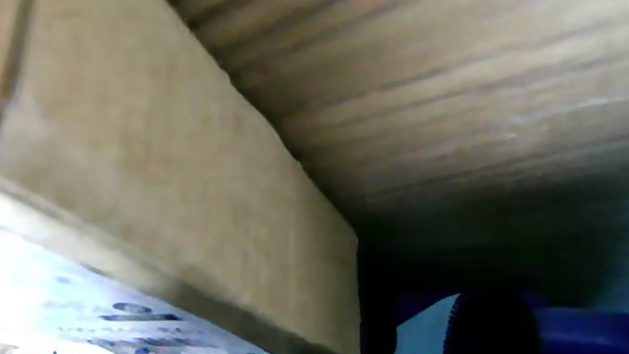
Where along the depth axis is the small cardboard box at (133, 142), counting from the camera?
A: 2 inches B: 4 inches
A
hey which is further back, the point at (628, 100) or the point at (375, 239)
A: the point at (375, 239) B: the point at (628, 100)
A
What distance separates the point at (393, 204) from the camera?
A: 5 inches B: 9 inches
A
